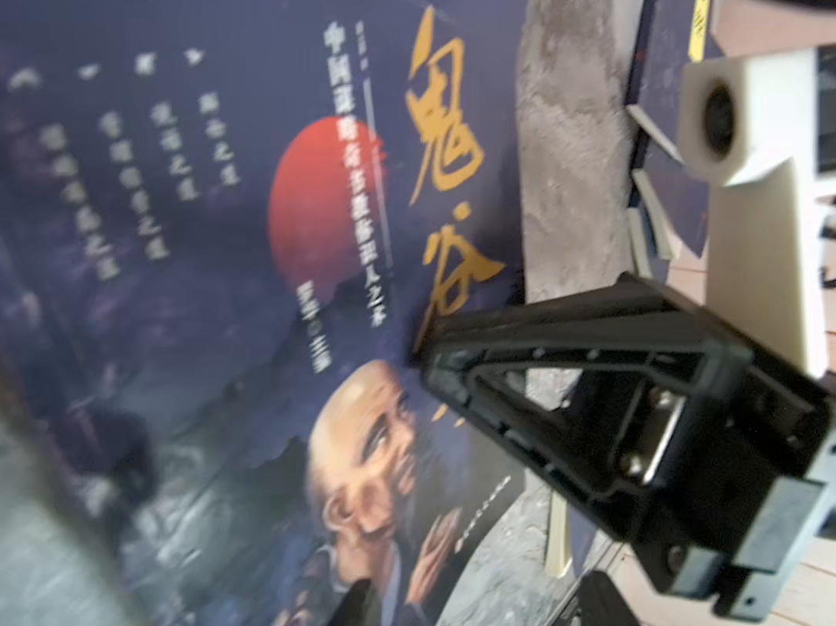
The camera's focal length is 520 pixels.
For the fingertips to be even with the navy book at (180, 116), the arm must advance 2.5 centimeters.
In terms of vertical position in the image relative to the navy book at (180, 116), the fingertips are further down.
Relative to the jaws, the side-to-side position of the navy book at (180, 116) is 4.8 centimeters to the left.
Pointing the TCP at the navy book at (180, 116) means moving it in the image up.
